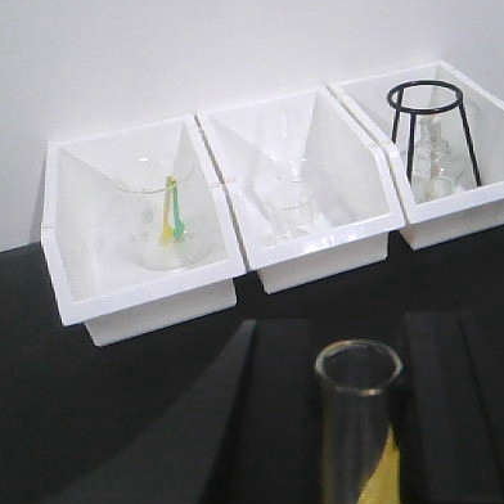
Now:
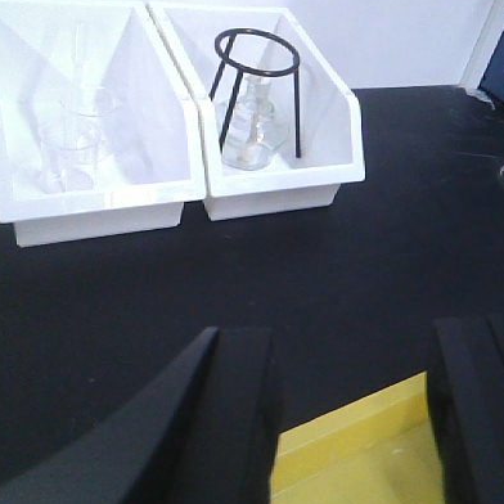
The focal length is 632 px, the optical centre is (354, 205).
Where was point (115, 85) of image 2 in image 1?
[313, 158]
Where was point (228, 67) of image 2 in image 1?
[402, 114]
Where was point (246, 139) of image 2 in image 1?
[429, 176]
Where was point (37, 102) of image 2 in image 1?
[258, 185]
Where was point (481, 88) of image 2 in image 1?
out of view
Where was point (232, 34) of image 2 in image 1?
[400, 88]
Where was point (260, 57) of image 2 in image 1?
[428, 102]
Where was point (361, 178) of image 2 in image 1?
out of view
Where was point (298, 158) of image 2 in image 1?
[479, 183]
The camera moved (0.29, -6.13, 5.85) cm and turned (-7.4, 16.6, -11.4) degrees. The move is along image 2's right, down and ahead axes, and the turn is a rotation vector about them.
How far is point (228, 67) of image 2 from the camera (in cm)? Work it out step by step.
In image 1: (402, 114)
Lens distortion: small
Without the rotation = (402, 114) rotated by (7.4, -16.6, 11.4) degrees = (243, 20)
Shift in y = 20 - 67 = -47 px
Pixels from centre = 20 - 205 = -185 px
Depth = (focal length · move down - pixels from centre · move ahead) / shift = (632 · (-6.13) - (-185) · 5.85) / (-47) = (-3874.16 - (-1082.25)) / (-47) = -2791.91 / (-47) = 59.4 cm
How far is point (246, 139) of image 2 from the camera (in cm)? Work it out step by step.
In image 1: (429, 176)
Lens distortion: small
Without the rotation = (429, 176) rotated by (7.4, -16.6, 11.4) degrees = (258, 90)
Shift in y = 90 - 139 = -49 px
Pixels from centre = 90 - 205 = -115 px
Depth = (focal length · move down - pixels from centre · move ahead) / shift = (632 · (-6.13) - (-115) · 5.85) / (-49) = (-3874.16 - (-672.75)) / (-49) = -3201.41 / (-49) = 65.3 cm
